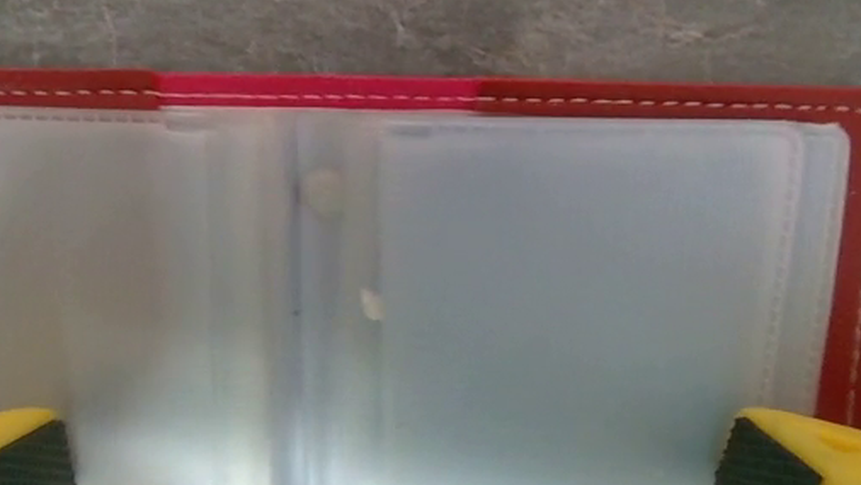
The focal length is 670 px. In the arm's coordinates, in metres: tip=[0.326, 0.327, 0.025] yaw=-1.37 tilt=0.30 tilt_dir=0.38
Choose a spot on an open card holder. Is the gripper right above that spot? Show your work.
Open card holder: at (351, 296)
Spot straight below the gripper: (395, 438)
Gap right in the picture ≈ -0.006 m
Gap up in the picture ≈ 0.022 m
Picture right, in the arm's axes = (cos(yaw), sin(yaw)) = (cos(-1.37), sin(-1.37)) = (0.199, -0.980)
Picture up, in the arm's axes = (-sin(yaw), cos(yaw)) = (0.980, 0.199)
Move = gap right · picture right + gap up · picture up = -0.006 · (0.199, -0.980) + 0.022 · (0.980, 0.199) = (0.020, 0.010) m
Goal = tip + move = (0.326, 0.327) + (0.020, 0.010) = (0.346, 0.337) m
Length of the move = √(0.020² + 0.010²) = 0.022 m
Lined up (within 0.02 m)? 0.022 ≥ 0.02, so no
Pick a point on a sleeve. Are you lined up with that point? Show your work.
Sleeve: at (591, 348)
Spot straight below the gripper: (395, 438)
Gap right in the picture ≈ 0.026 m
Gap up in the picture ≈ 0.015 m
Picture right, in the arm's axes = (cos(yaw), sin(yaw)) = (cos(-1.37), sin(-1.37)) = (0.199, -0.980)
Picture up, in the arm's axes = (-sin(yaw), cos(yaw)) = (0.980, 0.199)
Move = gap right · picture right + gap up · picture up = 0.026 · (0.199, -0.980) + 0.015 · (0.980, 0.199) = (0.020, -0.022) m
Goal = tip + move = (0.326, 0.327) + (0.020, -0.022) = (0.346, 0.305) m
Length of the move = √(0.020² + (-0.022)²) = 0.030 m
Lined up (within 0.02 m)? 0.030 ≥ 0.02, so no
